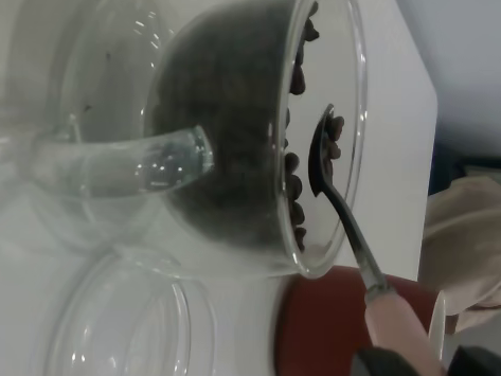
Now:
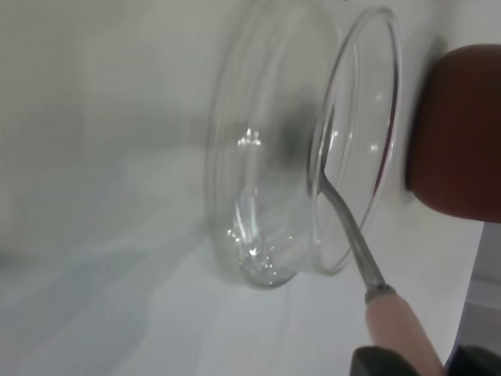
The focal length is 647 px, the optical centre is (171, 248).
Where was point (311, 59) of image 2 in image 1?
[140, 296]
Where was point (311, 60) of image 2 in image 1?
[140, 297]
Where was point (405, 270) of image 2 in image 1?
out of view
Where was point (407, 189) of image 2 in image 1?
out of view
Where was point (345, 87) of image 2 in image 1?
[183, 309]
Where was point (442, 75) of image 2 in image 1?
[295, 288]
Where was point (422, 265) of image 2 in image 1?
out of view
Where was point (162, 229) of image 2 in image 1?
out of view
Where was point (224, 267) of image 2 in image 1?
out of view
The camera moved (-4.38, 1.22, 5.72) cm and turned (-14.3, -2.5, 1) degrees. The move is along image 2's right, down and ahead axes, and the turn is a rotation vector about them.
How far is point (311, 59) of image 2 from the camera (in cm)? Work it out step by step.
Same point in image 1: (140, 296)
Lens distortion: small
With the camera's turn undone = (140, 296) rotated by (14.3, 2.5, -1) degrees = (168, 134)
Disparity in x = 168 − 311 = -143 px
Pixels from centre = 168 − 171 = -3 px
Depth = (focal length × move right − pixels from centre × move ahead) / disparity = (647 × (-4.38) − (-3) × 5.72) / (-143) = (-2833.86 − (-17.16)) / (-143) = -2816.7 / (-143) = 19.7 cm
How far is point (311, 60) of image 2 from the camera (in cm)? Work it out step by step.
Same point in image 1: (140, 297)
Lens distortion: small
With the camera's turn undone = (140, 297) rotated by (14.3, 2.5, -1) degrees = (168, 135)
Disparity in x = 168 − 311 = -143 px
Pixels from centre = 168 − 171 = -3 px
Depth = (focal length × move right − pixels from centre × move ahead) / disparity = (647 × (-4.38) − (-3) × 5.72) / (-143) = (-2833.86 − (-17.16)) / (-143) = -2816.7 / (-143) = 19.7 cm
